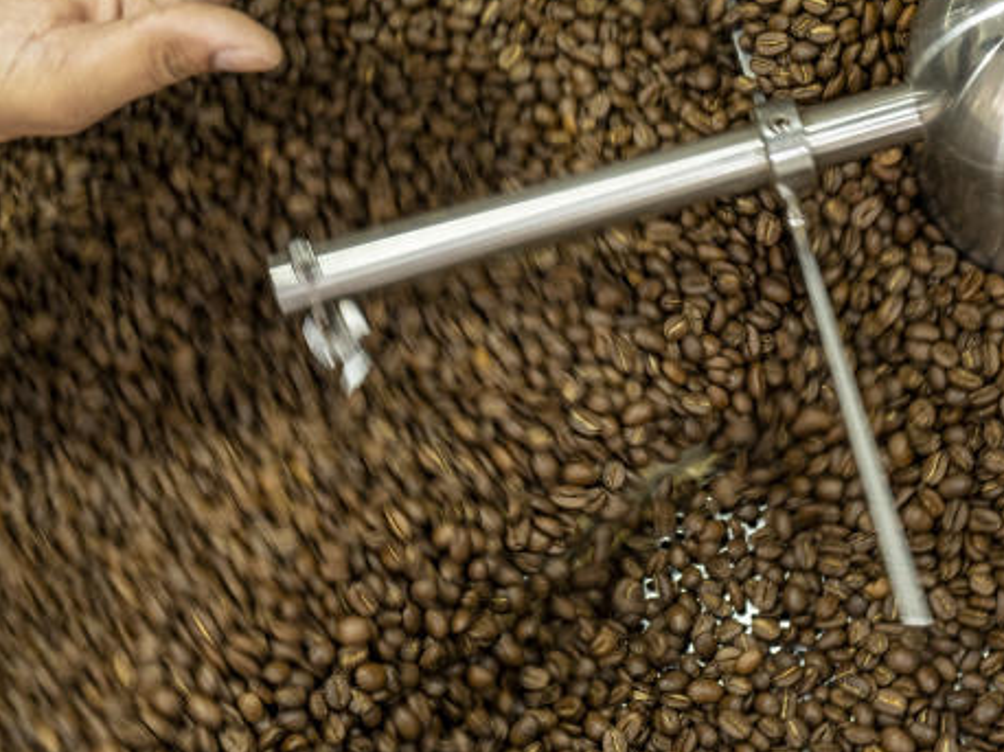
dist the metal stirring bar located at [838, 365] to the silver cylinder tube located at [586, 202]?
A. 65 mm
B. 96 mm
B
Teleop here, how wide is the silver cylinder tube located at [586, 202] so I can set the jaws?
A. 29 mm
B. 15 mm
B
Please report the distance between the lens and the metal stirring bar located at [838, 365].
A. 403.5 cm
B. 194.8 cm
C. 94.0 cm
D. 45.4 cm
C
